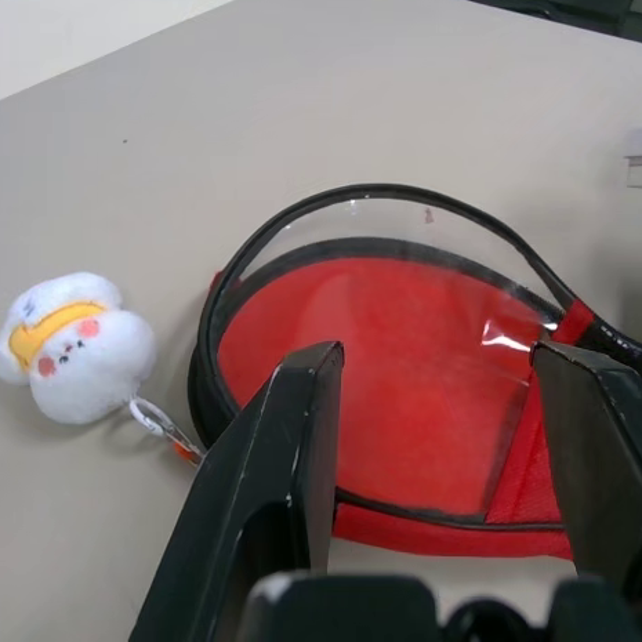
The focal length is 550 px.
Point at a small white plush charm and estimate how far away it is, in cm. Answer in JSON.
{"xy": [84, 352], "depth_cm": 20.2}
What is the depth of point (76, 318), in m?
0.208
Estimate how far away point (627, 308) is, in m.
0.293
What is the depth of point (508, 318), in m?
0.257
